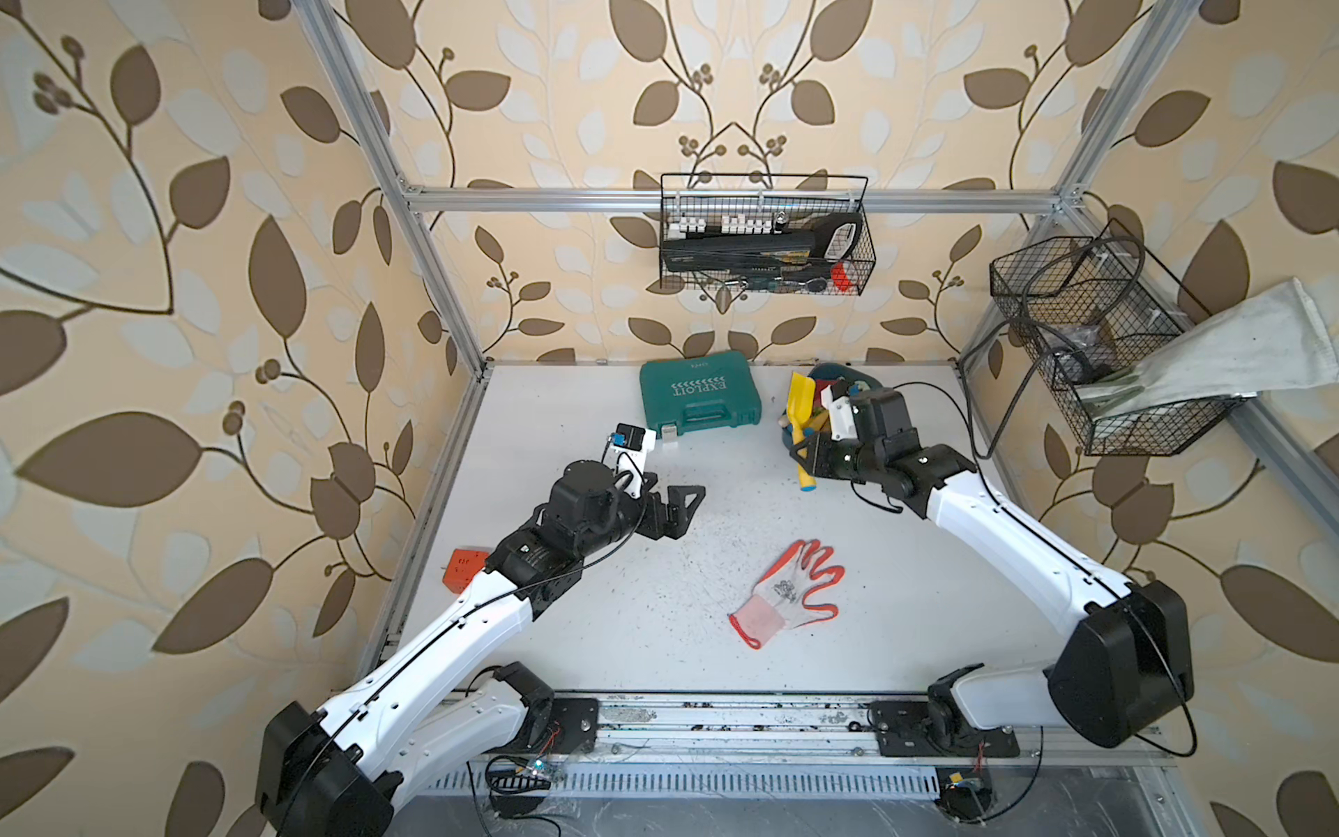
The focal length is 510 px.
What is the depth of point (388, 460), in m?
0.93
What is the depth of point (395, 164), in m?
0.90
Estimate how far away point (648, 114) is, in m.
0.84
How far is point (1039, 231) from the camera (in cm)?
97.1
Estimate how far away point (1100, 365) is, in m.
0.78
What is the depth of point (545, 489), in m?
0.56
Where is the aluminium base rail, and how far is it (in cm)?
(602, 745), 74.0 cm
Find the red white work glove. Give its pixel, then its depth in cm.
(777, 599), 86.6 cm
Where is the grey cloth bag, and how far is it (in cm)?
(1207, 360), 60.9 cm
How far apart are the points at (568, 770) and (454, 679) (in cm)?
36.5
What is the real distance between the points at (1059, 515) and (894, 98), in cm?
80.1
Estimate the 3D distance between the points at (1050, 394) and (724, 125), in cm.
66.6
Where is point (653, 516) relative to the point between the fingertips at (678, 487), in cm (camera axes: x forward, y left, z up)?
-10.3, 3.0, -2.3
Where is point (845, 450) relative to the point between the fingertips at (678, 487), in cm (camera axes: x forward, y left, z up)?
-3.8, -23.3, 5.7
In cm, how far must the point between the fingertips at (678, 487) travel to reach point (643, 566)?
24.4
